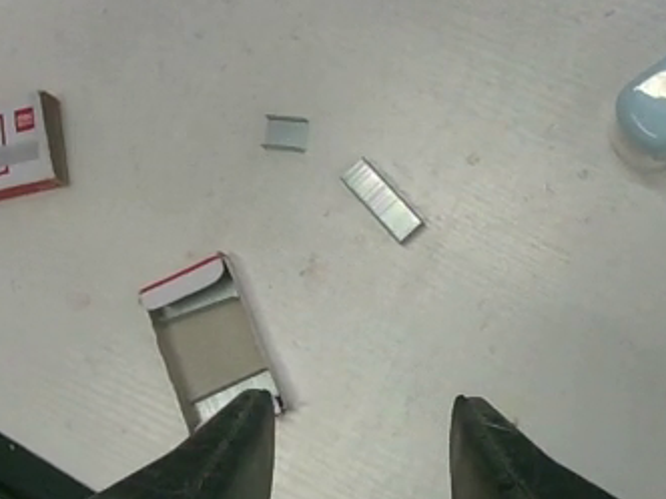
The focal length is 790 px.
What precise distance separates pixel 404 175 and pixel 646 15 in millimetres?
112

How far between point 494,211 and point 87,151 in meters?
0.176

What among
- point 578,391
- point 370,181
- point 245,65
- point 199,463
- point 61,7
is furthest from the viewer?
point 61,7

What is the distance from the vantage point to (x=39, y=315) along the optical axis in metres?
0.345

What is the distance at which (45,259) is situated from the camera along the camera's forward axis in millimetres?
347

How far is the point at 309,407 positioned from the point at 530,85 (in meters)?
0.155

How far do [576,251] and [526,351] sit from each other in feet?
0.141

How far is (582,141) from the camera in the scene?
304 millimetres

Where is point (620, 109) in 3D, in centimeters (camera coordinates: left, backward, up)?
(-10.0, -27.2, 4.8)

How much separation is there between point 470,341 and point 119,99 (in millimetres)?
182

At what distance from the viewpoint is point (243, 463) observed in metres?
0.115

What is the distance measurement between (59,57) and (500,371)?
23.4 centimetres

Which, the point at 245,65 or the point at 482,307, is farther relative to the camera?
the point at 245,65

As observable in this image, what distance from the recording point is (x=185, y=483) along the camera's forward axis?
95 millimetres

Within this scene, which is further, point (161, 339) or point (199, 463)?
point (161, 339)

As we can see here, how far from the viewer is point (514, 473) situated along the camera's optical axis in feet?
0.317

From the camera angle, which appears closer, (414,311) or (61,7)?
(414,311)

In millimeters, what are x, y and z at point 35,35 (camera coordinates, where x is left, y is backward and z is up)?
(131, -362, 94)

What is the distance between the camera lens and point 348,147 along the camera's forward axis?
325mm

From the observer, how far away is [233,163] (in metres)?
0.334

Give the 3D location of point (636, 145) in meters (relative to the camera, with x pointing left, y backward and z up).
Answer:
(-0.106, -0.272, 0.036)

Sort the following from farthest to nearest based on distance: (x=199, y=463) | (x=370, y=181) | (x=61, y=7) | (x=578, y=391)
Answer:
(x=61, y=7)
(x=370, y=181)
(x=578, y=391)
(x=199, y=463)

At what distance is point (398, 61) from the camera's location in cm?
32.5
